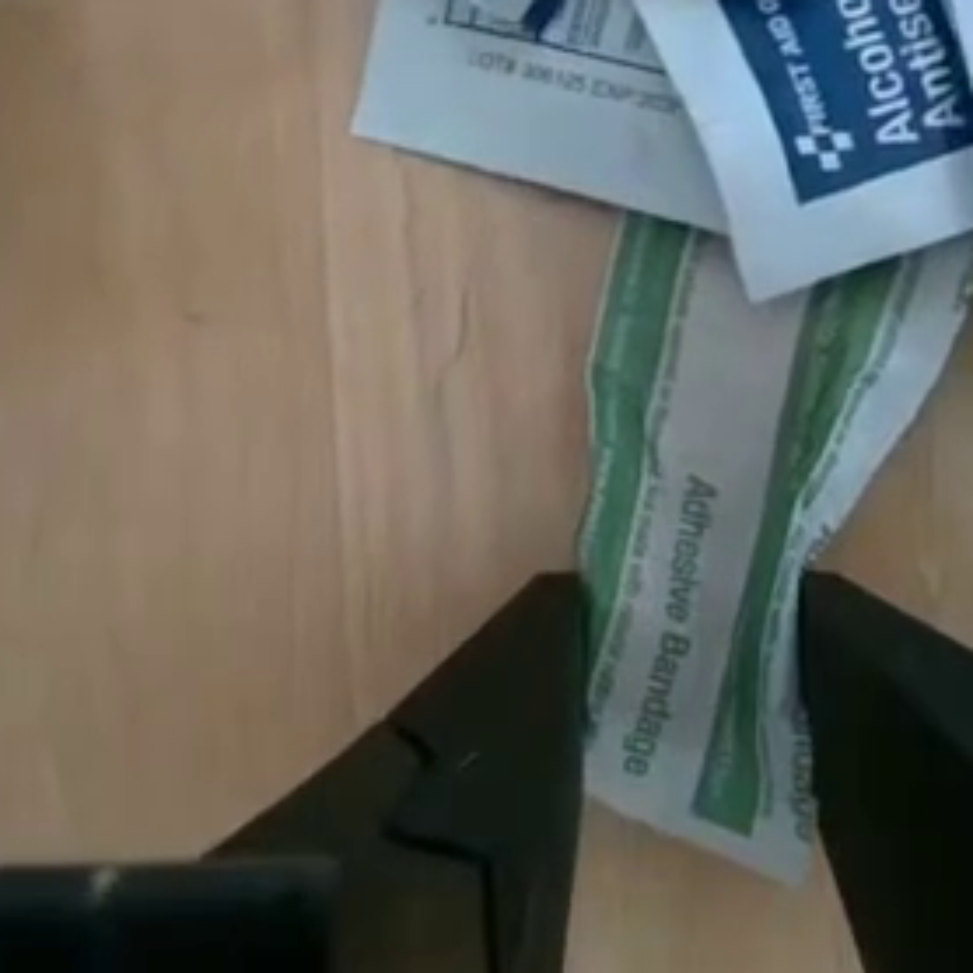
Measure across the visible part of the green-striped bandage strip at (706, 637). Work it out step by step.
Real size ≈ 4.6 cm
Endpoints: (660, 829), (789, 295)
Size in pixels = √((789 − 660)² + (829 − 295)²) = 549 px
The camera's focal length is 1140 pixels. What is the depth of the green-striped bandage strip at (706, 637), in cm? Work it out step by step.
Distance from the camera = focal length × real size ÷ size in pixels = 1140 × 4.6 ÷ 549 = 9.6 cm
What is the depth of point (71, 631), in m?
0.10
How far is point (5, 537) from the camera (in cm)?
9.6
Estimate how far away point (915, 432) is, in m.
0.09
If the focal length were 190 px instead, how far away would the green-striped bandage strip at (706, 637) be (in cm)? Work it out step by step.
Distance from the camera = focal length × real size ÷ size in pixels = 190 × 4.6 ÷ 549 = 1.6 cm
